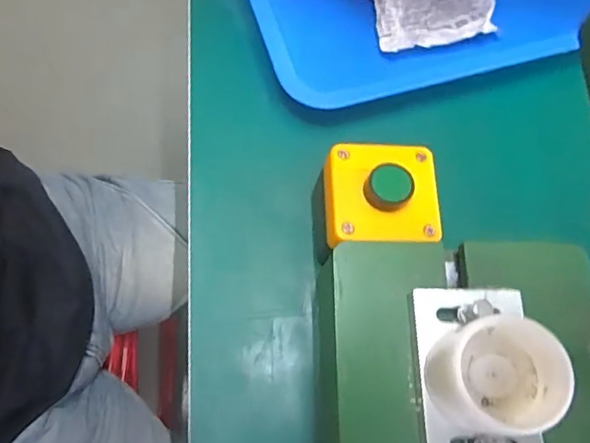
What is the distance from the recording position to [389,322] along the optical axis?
318 mm

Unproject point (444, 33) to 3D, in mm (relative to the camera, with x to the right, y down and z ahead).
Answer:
(115, -147, 446)

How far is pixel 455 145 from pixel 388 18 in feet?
0.385

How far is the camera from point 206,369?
13.39 inches

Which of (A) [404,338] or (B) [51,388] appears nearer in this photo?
(A) [404,338]

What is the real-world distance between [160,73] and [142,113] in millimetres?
82

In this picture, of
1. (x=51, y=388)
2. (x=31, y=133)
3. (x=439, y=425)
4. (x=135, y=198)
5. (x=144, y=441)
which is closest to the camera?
(x=439, y=425)

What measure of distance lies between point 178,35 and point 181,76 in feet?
0.245

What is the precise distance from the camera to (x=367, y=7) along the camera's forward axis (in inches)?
18.24

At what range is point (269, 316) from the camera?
0.357 m

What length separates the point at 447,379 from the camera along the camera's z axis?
0.266 m

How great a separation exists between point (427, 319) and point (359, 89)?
0.182 m

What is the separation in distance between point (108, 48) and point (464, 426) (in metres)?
0.942

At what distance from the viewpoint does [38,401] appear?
1.303ft

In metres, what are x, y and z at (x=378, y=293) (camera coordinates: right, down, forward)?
(0.049, 0.045, 0.321)

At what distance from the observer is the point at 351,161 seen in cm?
34.6

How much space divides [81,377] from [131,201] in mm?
193

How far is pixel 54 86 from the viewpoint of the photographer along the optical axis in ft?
3.164

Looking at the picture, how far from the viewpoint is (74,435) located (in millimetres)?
429

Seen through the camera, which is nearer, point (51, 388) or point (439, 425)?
point (439, 425)

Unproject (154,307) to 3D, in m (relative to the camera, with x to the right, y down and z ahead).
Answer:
(-0.160, 0.099, 0.561)

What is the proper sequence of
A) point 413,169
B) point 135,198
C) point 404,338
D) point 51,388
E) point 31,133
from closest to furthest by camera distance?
point 404,338
point 413,169
point 51,388
point 135,198
point 31,133

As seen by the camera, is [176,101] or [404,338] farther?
[176,101]
